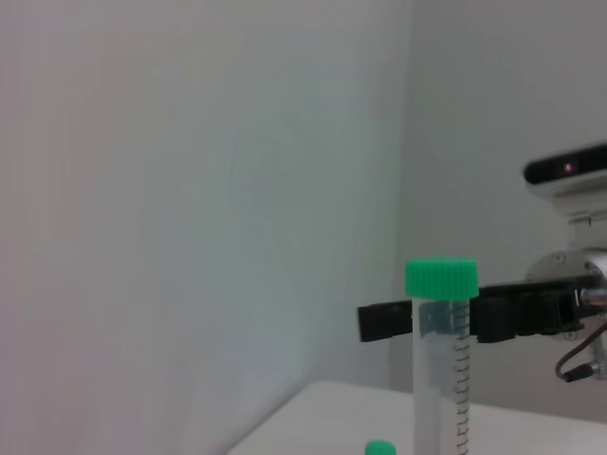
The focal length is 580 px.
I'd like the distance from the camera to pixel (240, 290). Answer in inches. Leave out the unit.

25.6

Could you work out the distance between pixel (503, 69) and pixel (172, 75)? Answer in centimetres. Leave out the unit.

62.8

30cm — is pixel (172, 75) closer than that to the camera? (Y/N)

N

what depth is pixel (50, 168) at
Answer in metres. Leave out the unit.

0.426

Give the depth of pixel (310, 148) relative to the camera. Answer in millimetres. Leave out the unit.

770

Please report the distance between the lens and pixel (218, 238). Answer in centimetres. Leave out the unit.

60.9

